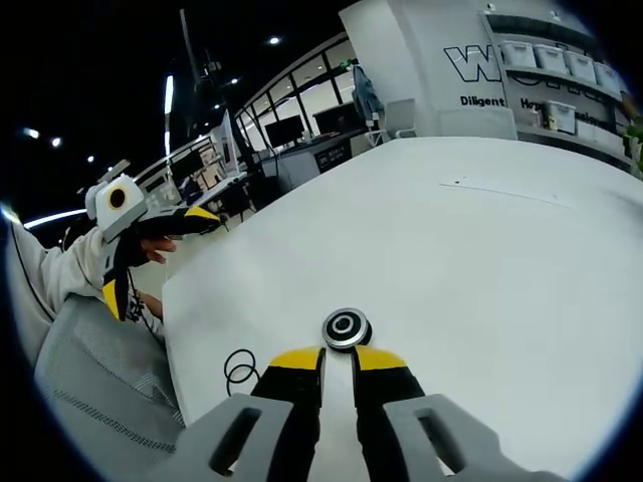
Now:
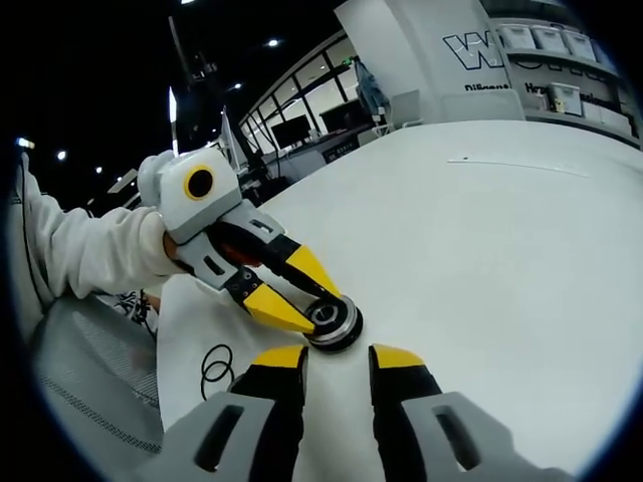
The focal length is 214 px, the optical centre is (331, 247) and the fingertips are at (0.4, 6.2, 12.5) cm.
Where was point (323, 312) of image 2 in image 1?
[340, 322]
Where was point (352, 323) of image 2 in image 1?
[364, 333]
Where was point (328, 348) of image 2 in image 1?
[344, 351]
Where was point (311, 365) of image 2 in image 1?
[329, 366]
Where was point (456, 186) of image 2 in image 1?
[446, 212]
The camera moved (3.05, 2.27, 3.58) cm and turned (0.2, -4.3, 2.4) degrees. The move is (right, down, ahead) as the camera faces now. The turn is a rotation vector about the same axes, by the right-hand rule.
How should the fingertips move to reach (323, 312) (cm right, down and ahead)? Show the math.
Match in image 1: (340, 322)
Lens distortion: small
Without the rotation = (340, 322) rotated by (-0.2, 4.3, -2.4) degrees = (359, 323)
Disparity in x = 359 - 323 = 36 px
Pixels from centre = 359 - 331 = 28 px
Depth = (focal length · move right - pixels from centre · move ahead) / disparity = (214 · 3.05 - 28 · 3.58) / 36 = (652.7 - 100.24) / 36 = 552.46 / 36 = 15.3 cm
Right of the camera ≈ -0.6 cm
Down from the camera ≈ 4.9 cm
Offset = (right, down, depth) - fingertips = (-0.6, 4.9, 15.3) - (0.4, 6.2, 12.5) = (-1.0, -1.3, 2.8) cm
Would the fingertips close on that exact spot? no
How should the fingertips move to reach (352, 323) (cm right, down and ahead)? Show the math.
Match in image 1: (364, 333)
Lens distortion: too large to triangulate
Depth by eye ≈ 13.1 cm
Right of the camera ≈ 1.4 cm
Down from the camera ≈ 4.9 cm
Offset = (right, down, depth) - fingertips = (1.4, 4.9, 13.1) - (0.4, 6.2, 12.5) = (1.0, -1.3, 0.6) cm
Would the fingertips close on that exact spot? maybe
